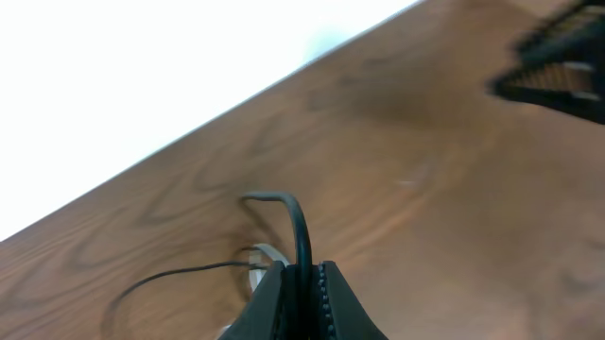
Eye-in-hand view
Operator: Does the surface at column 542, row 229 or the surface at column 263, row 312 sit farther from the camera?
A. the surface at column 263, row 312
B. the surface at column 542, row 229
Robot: B
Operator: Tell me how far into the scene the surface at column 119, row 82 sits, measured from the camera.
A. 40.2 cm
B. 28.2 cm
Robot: A
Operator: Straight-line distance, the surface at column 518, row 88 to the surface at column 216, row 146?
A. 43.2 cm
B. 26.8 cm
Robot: A
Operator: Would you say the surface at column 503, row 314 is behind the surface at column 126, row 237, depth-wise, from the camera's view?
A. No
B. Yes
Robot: A
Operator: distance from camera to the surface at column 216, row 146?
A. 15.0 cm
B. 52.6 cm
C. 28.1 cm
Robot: B
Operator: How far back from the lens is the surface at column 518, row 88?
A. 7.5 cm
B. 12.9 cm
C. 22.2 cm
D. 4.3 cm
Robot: C
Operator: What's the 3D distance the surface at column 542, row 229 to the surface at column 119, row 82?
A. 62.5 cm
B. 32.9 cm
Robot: A
